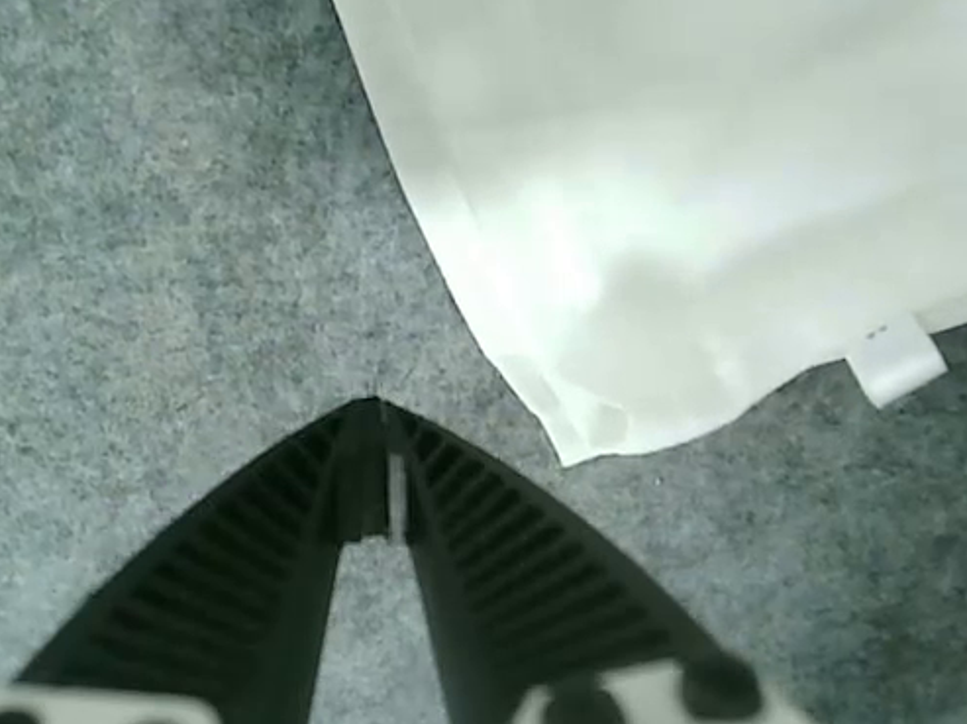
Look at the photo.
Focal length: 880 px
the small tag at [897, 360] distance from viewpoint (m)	0.18
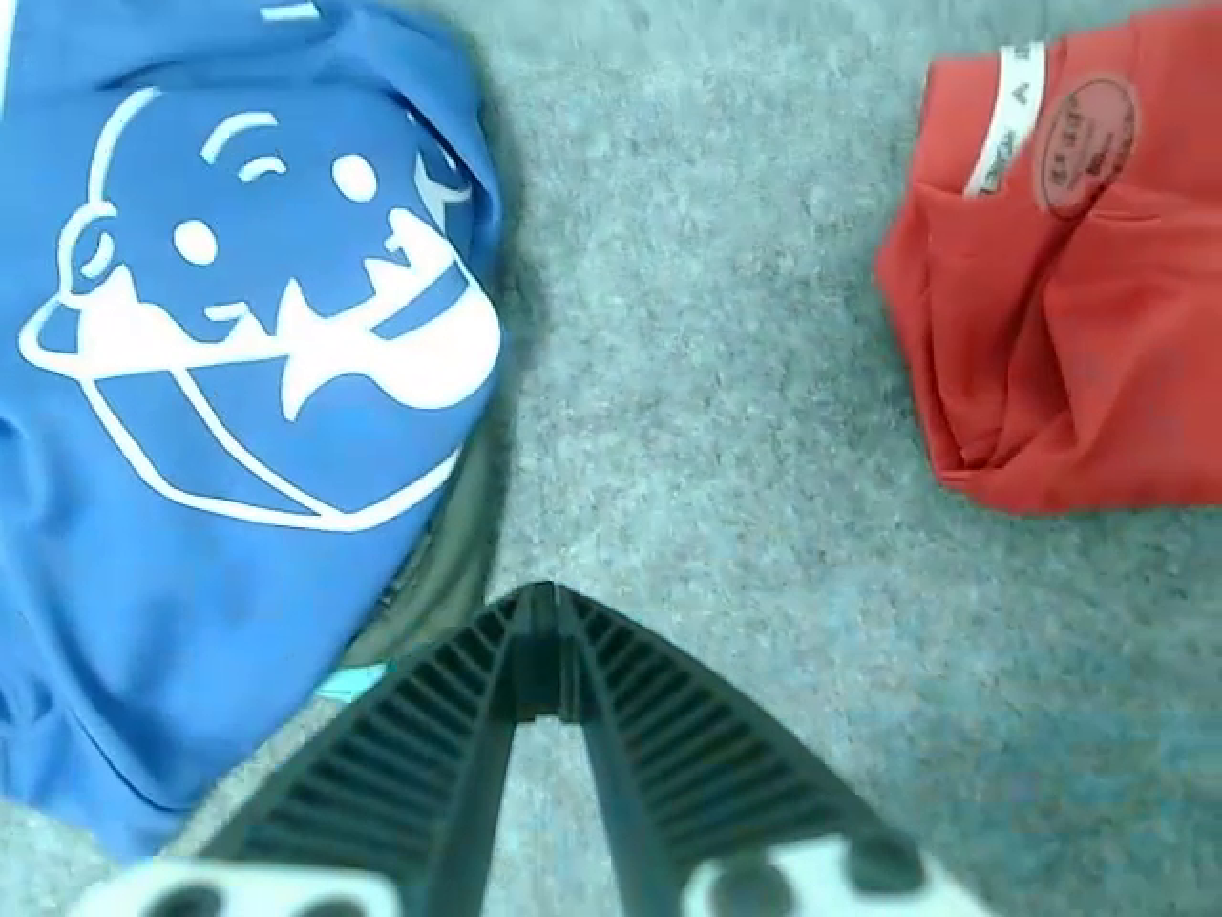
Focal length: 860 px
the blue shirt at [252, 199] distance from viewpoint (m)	0.22
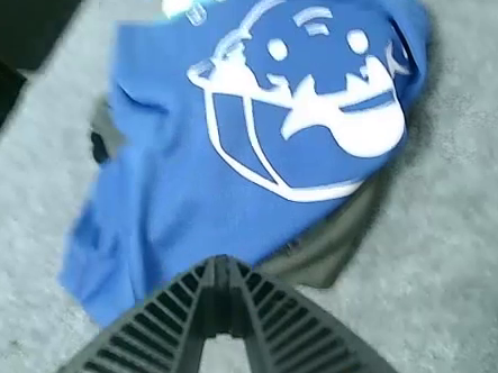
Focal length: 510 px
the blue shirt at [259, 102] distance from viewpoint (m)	0.26
